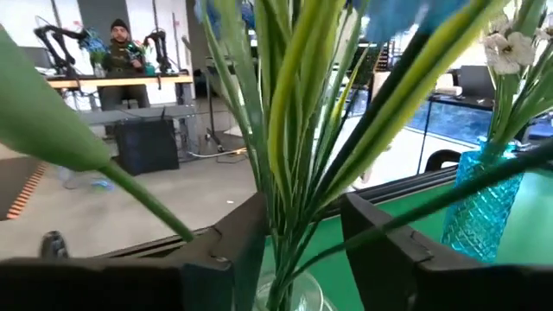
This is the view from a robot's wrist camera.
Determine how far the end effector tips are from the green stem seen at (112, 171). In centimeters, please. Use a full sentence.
Measured from the fingertips, the green stem seen at (112, 171) is 6.7 centimetres away.
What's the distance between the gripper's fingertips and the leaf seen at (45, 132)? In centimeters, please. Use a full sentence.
The leaf seen at (45, 132) is located 8.2 centimetres from the end effector's fingertips.
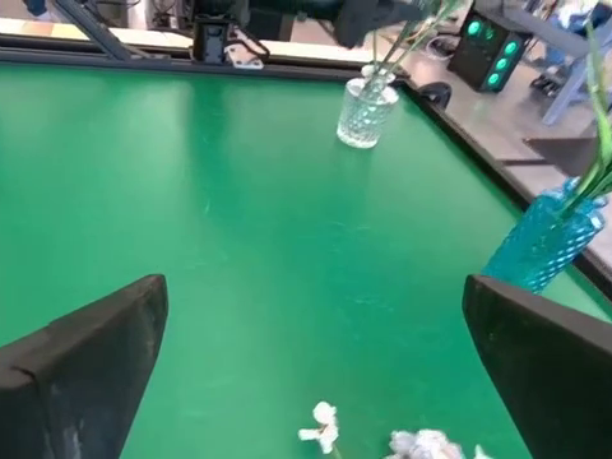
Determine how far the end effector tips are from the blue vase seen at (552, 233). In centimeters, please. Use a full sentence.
Measured from the fingertips, the blue vase seen at (552, 233) is 33.5 centimetres away.
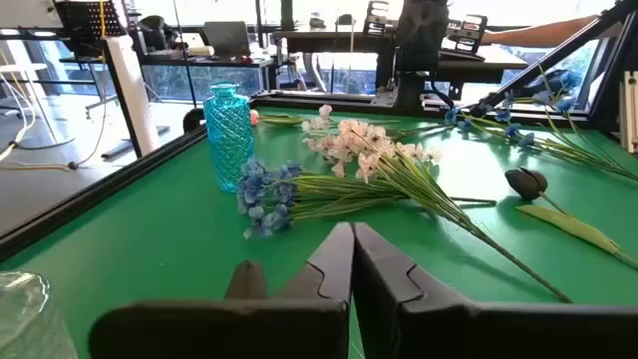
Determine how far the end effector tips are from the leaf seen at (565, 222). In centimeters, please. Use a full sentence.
Measured from the fingertips, the leaf seen at (565, 222) is 34.6 centimetres away.
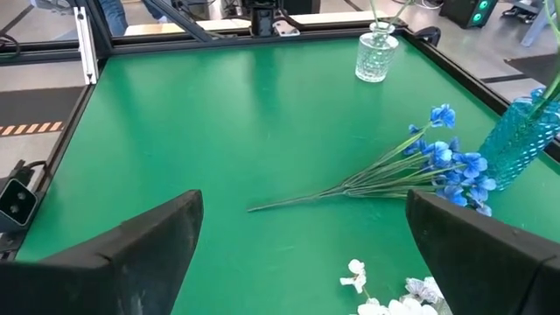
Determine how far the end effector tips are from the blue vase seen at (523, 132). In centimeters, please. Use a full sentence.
Measured from the fingertips, the blue vase seen at (523, 132) is 34.7 centimetres away.
